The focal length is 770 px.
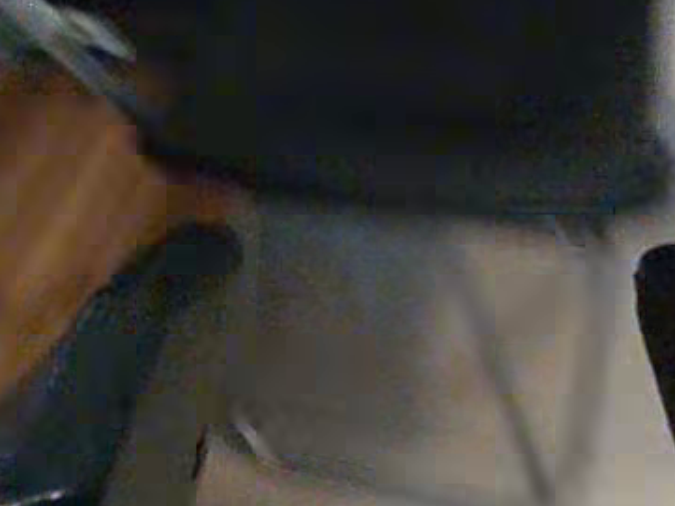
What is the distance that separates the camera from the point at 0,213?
0.873m

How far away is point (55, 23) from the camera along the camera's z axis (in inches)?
18.09

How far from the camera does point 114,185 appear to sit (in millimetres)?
857

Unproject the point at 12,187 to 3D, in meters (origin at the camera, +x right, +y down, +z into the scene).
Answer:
(-0.372, -0.076, 0.892)

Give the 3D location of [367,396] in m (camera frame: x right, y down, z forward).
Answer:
(0.034, 0.159, 0.865)

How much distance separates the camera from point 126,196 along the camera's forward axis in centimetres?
84.6

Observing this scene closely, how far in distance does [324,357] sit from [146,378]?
83.5 centimetres

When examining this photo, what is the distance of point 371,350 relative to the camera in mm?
892

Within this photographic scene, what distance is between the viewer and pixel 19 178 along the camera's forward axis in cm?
89.6

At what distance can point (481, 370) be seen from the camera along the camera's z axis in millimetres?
846

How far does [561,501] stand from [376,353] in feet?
0.830

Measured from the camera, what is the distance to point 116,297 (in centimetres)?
8.1

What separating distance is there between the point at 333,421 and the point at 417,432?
0.095m

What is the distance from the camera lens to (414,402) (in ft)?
2.779

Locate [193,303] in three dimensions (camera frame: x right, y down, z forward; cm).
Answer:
(-1.5, 0.5, 8.1)
